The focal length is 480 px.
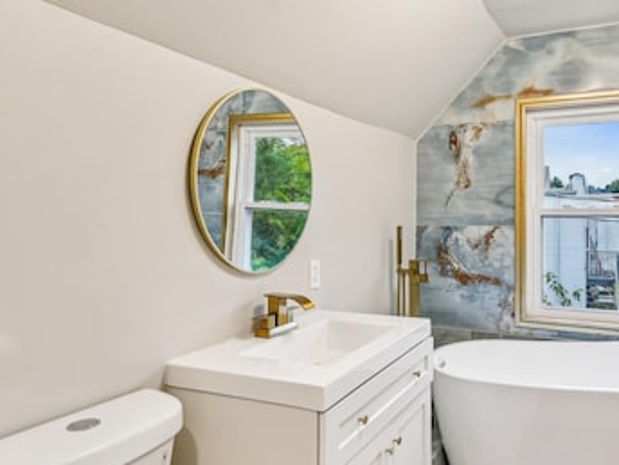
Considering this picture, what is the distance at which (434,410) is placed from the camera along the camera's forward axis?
2.44 m

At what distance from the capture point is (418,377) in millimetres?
1750

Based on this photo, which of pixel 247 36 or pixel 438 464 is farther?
pixel 438 464

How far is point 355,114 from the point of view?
239 centimetres

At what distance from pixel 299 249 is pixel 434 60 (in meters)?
1.25

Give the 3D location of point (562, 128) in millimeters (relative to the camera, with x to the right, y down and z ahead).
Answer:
(1529, -623, 2666)

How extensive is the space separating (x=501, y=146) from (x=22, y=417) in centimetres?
254

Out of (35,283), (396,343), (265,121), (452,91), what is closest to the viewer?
(35,283)

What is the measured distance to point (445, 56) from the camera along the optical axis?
2.47 metres

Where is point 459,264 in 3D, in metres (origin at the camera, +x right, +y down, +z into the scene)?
(0.95, 0.20, 2.92)

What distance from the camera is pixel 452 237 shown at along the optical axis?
2939 millimetres

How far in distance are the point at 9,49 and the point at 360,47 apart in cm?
126

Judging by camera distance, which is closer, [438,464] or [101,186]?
[101,186]

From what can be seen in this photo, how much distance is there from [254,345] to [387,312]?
1253 millimetres

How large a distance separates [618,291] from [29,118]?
2.80 metres

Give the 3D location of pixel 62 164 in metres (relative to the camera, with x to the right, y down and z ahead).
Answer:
(-0.57, -0.17, 1.28)

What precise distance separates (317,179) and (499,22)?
143 centimetres

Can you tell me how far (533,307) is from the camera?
274 centimetres

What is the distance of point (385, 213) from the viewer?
108 inches

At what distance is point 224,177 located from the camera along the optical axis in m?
1.71

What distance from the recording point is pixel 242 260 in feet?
5.87

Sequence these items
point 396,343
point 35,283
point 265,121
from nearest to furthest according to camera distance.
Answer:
point 35,283
point 396,343
point 265,121

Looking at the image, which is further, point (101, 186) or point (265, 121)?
point (265, 121)
